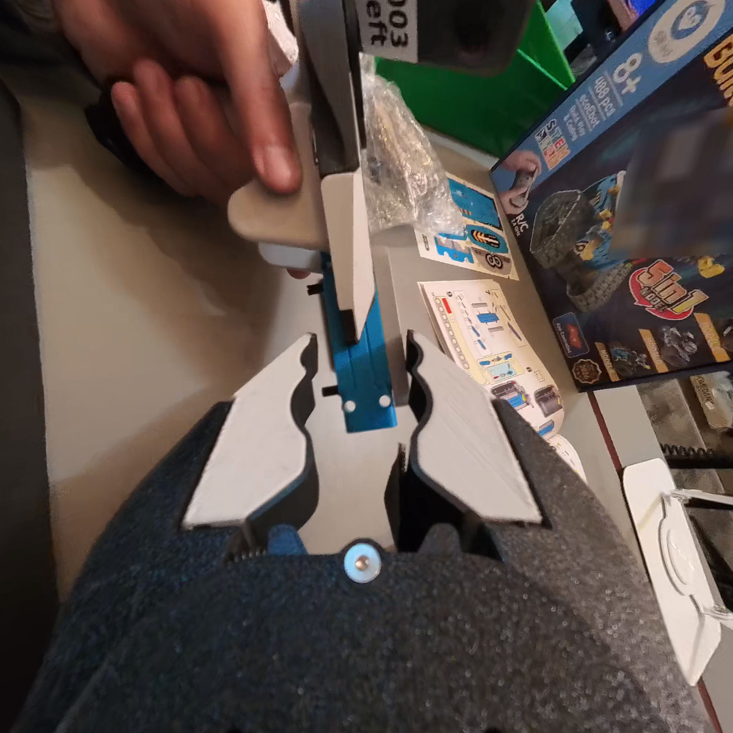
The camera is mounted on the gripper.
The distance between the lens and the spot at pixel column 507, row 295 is 36 centimeters.
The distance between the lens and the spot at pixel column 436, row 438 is 8 centimeters.
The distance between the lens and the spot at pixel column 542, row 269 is 39 centimeters.
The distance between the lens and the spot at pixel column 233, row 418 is 9 centimeters.
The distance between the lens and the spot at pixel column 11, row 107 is 15 centimeters.
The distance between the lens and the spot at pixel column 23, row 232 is 14 centimeters.
